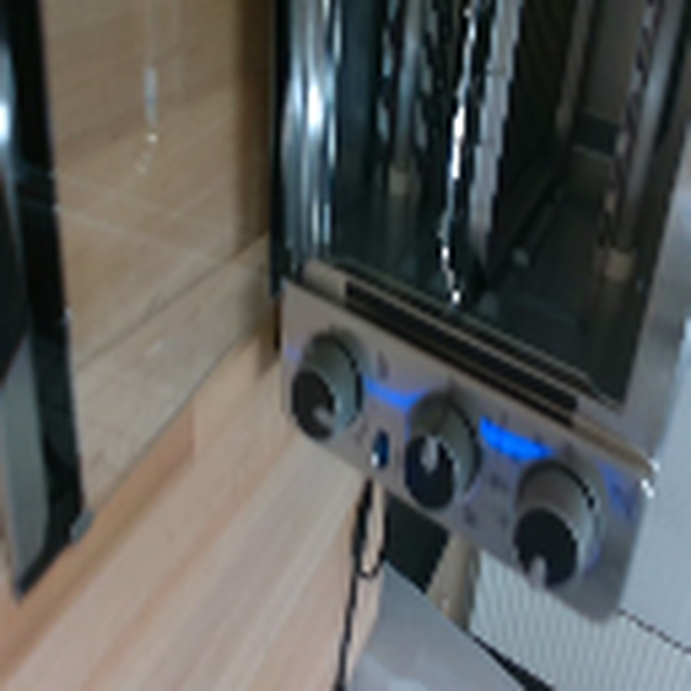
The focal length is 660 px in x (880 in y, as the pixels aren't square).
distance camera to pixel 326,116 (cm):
34
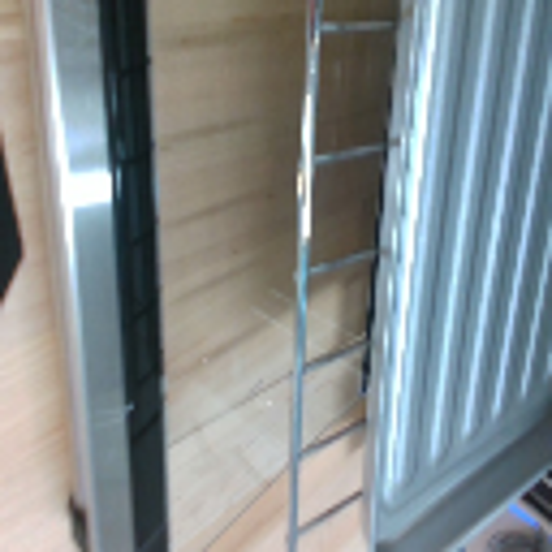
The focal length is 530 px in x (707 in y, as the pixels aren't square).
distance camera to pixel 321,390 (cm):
30
